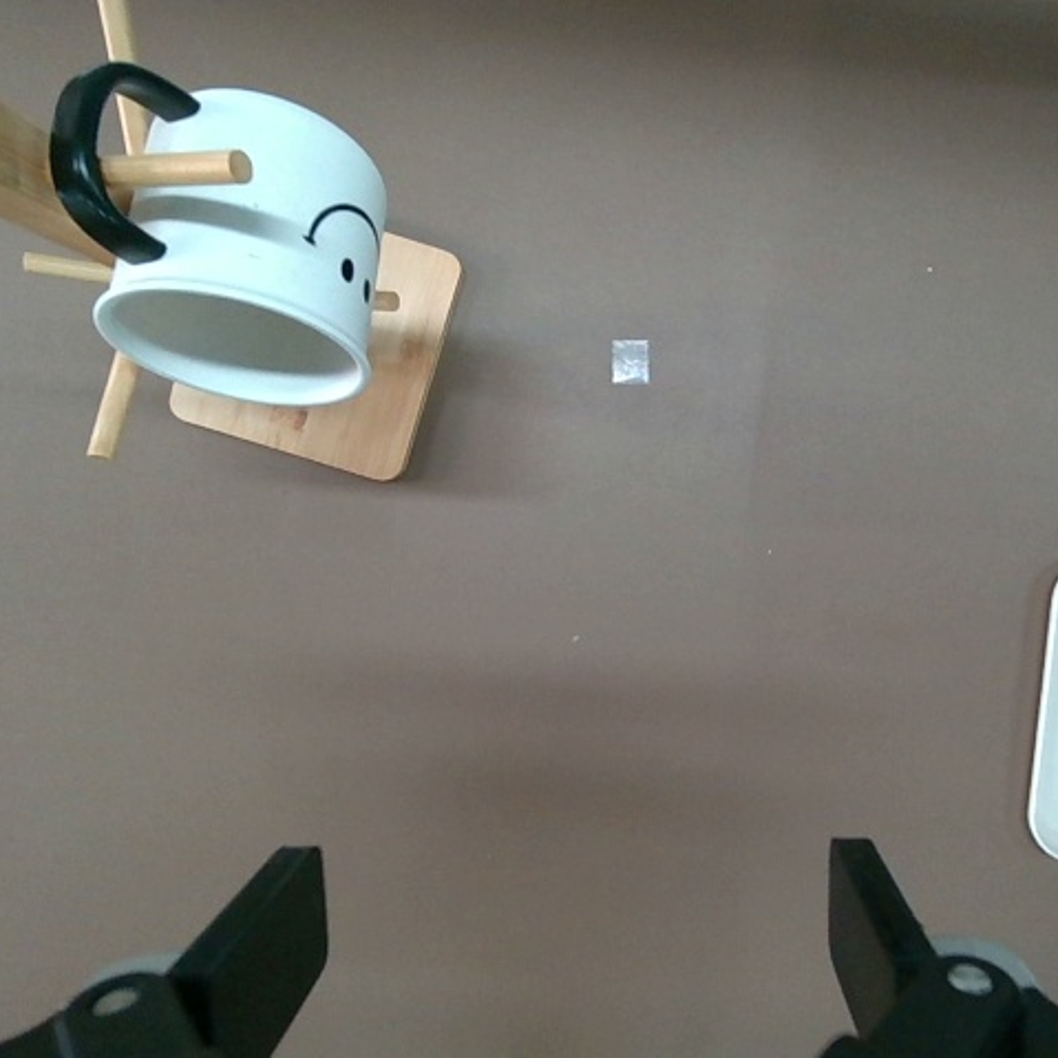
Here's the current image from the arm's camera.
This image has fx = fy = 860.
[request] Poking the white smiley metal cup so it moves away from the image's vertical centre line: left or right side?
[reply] right
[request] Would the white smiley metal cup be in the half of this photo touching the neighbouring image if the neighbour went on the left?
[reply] yes
